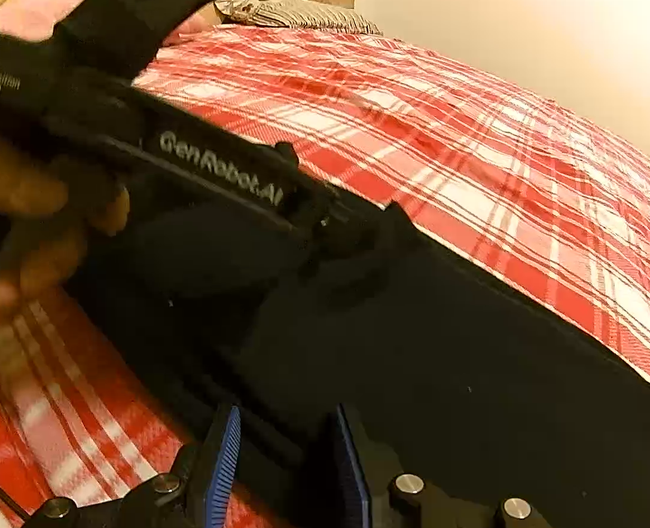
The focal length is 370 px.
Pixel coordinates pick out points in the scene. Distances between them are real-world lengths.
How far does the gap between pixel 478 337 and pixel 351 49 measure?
84.6 cm

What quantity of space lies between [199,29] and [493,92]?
0.73 metres

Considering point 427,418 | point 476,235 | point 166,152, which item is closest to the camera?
point 166,152

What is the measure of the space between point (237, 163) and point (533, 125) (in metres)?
0.69

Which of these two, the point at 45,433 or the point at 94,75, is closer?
the point at 94,75

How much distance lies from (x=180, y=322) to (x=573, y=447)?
6.74 inches

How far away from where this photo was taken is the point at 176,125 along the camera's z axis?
8.3 cm

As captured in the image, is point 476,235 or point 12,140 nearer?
point 12,140

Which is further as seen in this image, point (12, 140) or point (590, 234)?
point (590, 234)

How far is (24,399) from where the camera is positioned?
0.13 meters

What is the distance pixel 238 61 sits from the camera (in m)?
0.56

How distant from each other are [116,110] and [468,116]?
535 mm

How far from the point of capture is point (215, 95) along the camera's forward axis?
1.284ft

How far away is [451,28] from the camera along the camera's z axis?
175.9cm

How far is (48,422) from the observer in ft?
0.40

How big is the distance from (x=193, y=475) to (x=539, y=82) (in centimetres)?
235.7

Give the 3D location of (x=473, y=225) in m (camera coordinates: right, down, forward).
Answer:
(0.109, -0.031, 0.253)

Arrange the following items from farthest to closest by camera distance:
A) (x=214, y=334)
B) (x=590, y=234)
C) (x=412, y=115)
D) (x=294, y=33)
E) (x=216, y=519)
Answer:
1. (x=294, y=33)
2. (x=412, y=115)
3. (x=590, y=234)
4. (x=214, y=334)
5. (x=216, y=519)

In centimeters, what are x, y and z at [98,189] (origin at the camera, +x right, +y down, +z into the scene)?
(-7.7, -2.8, 10.8)

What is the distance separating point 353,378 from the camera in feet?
0.42

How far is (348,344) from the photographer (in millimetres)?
139

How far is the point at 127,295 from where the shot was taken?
154 millimetres

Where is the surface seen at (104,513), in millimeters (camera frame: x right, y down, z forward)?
(-45, 51, 53)
